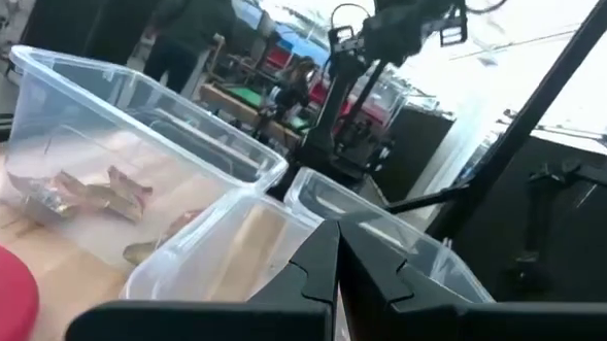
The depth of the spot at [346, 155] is 2161 millimetres.
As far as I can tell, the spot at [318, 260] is 74 millimetres from the camera.
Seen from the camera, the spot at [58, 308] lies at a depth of 263 millimetres.
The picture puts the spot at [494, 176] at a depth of 732 millimetres.
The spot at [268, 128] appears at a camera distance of 1916 millimetres.
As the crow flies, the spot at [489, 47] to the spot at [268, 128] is 3797 millimetres.
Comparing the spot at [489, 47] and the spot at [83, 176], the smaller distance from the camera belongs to the spot at [83, 176].
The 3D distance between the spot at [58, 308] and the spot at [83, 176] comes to 111 millimetres.
